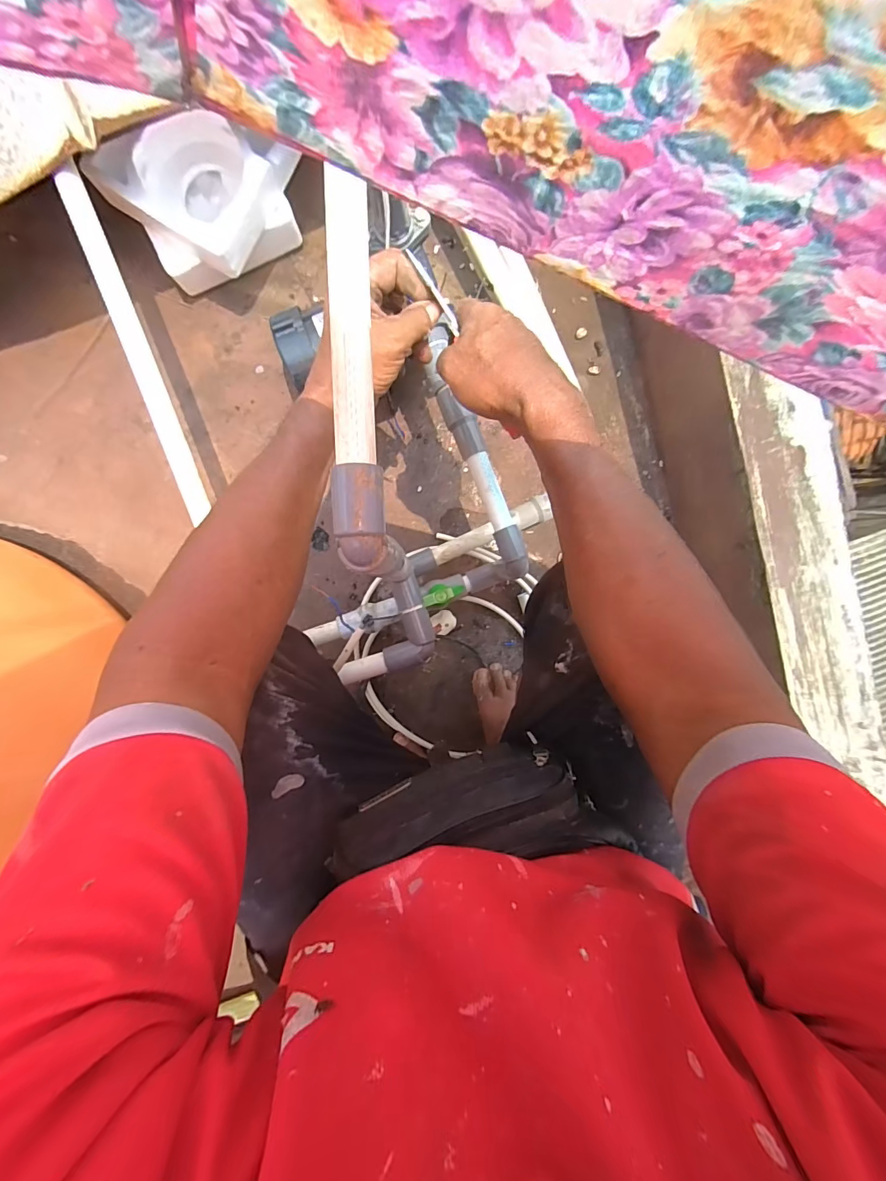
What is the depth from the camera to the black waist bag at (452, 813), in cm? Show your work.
Edge pixels: (333, 846), (569, 777)
Physical span across the view ≈ 19.9 cm
Span in the image = √((569 − 333)² + (846 − 777)²) = 246 px
Focal length ≈ 430 px
Distance = focal length × physical span ÷ span in the image = 430 × 19.9 ÷ 246 = 34.8 cm
